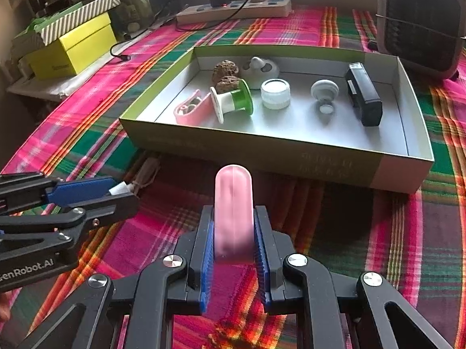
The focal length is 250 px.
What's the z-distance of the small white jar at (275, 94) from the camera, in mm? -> 213 millimetres
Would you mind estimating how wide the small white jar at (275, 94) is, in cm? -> 3 centimetres
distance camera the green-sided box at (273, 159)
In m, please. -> 0.16 metres
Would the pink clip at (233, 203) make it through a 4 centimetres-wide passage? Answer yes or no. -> yes
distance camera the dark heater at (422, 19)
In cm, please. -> 18 centimetres
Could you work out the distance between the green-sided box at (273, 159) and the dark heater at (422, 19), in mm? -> 241 millimetres
